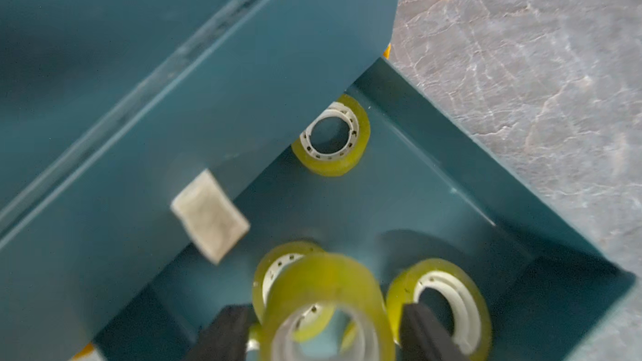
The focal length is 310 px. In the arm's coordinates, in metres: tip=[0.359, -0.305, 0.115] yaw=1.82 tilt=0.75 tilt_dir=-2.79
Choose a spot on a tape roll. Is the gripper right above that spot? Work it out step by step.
Tape roll: pixel (334, 165)
Going straight down, the gripper lands at: (334, 279)
Offset right in the image ≈ 0.002 m
Offset up in the image ≈ 0.064 m
Image right, in the arm's axes = (cos(yaw), sin(yaw)) = (cos(1.82), sin(1.82)) = (-0.247, 0.969)
Image up, in the arm's axes = (-sin(yaw), cos(yaw)) = (-0.969, -0.247)
Move = offset right × image right + offset up × image up = 0.002 × (-0.247, 0.969) + 0.064 × (-0.969, -0.247) = (-0.063, -0.014) m
Target = tip + move = (0.359, -0.305) + (-0.063, -0.014) = (0.296, -0.319) m
Length of the move = √((-0.063)² + (-0.014)²) = 0.065 m
Lined up (within 0.02 m)? 0.065 ≥ 0.02, so no
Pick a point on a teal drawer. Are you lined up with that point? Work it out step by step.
Teal drawer: pixel (429, 197)
Going straight down, the gripper lands at: (334, 279)
Offset right in the image ≈ 0.060 m
Offset up in the image ≈ 0.046 m
Image right, in the arm's axes = (cos(yaw), sin(yaw)) = (cos(1.82), sin(1.82)) = (-0.247, 0.969)
Image up, in the arm's axes = (-sin(yaw), cos(yaw)) = (-0.969, -0.247)
Move = offset right × image right + offset up × image up = 0.060 × (-0.247, 0.969) + 0.046 × (-0.969, -0.247) = (-0.059, 0.047) m
Target = tip + move = (0.359, -0.305) + (-0.059, 0.047) = (0.300, -0.258) m
Length of the move = √((-0.059)² + 0.047²) = 0.075 m
Lined up (within 0.02 m)? 0.075 ≥ 0.02, so no
